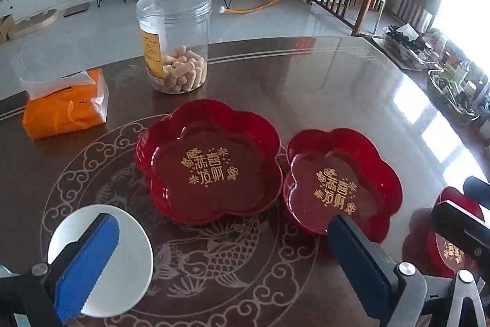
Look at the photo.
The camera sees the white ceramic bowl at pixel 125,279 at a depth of 7.4in.
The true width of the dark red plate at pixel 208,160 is 6.8in.
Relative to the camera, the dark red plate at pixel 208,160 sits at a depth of 12.7in.
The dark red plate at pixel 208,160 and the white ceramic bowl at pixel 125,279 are 7.1in apart.
